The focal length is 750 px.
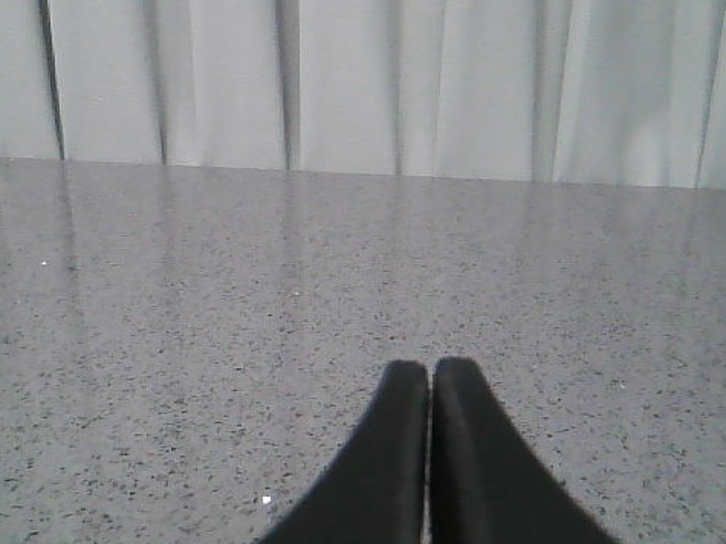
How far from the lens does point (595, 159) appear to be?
749 mm

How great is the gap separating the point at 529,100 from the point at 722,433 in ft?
1.501

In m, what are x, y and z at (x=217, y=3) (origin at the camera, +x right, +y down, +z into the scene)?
(-0.142, -0.262, 0.726)

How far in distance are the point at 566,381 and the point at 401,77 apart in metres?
0.445

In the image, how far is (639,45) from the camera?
2.338ft

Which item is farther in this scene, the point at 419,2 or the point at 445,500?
the point at 419,2

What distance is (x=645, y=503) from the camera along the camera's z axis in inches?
12.05

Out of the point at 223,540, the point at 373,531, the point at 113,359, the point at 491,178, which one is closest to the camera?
the point at 373,531

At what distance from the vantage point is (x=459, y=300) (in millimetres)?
485

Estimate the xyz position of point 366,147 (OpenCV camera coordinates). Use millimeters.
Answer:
(3, -129, 772)

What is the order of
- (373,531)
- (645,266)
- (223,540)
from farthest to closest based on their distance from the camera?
(645,266) > (223,540) > (373,531)

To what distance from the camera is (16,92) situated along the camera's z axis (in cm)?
79.9

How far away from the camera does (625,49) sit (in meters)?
0.711

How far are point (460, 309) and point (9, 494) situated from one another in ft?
0.867

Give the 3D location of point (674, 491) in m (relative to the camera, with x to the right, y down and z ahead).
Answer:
(0.127, 0.089, 0.313)

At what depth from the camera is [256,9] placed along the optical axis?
2.388 ft

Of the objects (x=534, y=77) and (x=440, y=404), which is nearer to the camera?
(x=440, y=404)

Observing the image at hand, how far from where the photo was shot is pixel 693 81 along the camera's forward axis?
72.2cm

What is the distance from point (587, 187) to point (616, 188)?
28mm

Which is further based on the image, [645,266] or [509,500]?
[645,266]

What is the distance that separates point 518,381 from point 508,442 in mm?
310

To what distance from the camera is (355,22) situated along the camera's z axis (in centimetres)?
72.4

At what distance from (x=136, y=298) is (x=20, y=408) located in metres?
0.126
